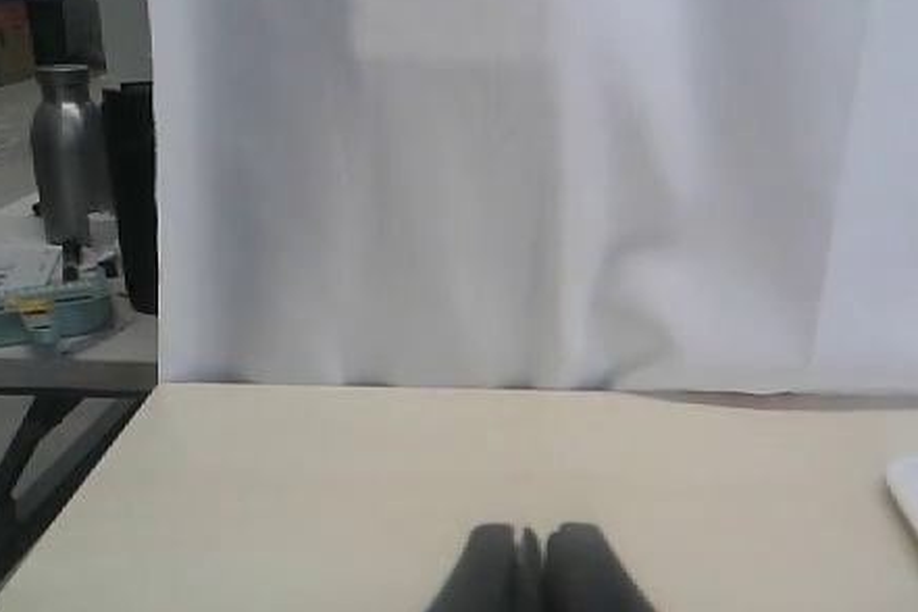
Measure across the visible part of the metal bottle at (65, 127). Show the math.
Actual span ≈ 17.8 cm
Opposite edges: (58, 64), (79, 240)
Span in the image = √((79 − 58)² + (240 − 64)²) = 177 px
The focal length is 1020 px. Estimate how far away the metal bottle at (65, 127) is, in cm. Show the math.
Depth = focal length × actual span / span in the image = 1020 × 17.8 / 177 = 102.6 cm
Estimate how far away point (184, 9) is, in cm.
61.9
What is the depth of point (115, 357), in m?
0.802
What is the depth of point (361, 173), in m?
0.661
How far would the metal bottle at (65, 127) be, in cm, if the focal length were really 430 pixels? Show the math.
Depth = focal length × actual span / span in the image = 430 × 17.8 / 177 = 43.2 cm
